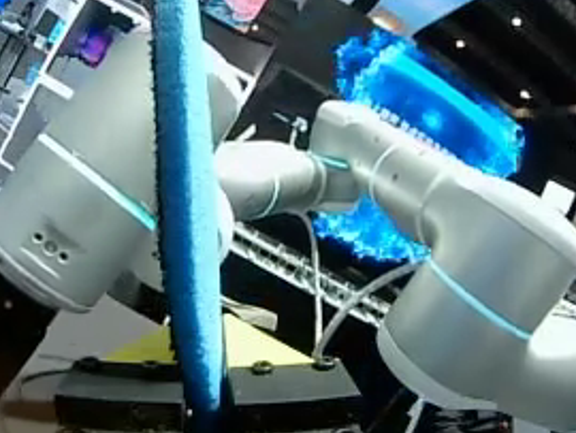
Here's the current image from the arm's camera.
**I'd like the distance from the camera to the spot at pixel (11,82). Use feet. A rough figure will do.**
18 ft

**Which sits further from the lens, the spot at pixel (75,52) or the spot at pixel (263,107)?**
The spot at pixel (75,52)

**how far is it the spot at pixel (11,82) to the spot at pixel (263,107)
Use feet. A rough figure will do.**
17 ft

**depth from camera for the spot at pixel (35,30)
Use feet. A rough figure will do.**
18 ft

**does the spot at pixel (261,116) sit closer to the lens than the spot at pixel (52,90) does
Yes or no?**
Yes

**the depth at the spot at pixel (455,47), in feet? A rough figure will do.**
23 ft

